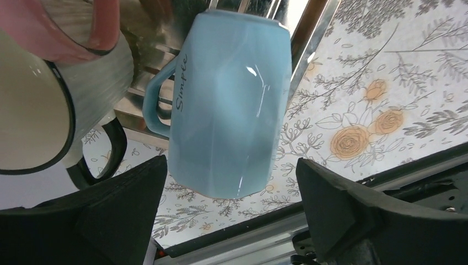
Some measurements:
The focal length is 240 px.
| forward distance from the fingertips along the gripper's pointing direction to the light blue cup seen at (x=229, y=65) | 2.7 cm |
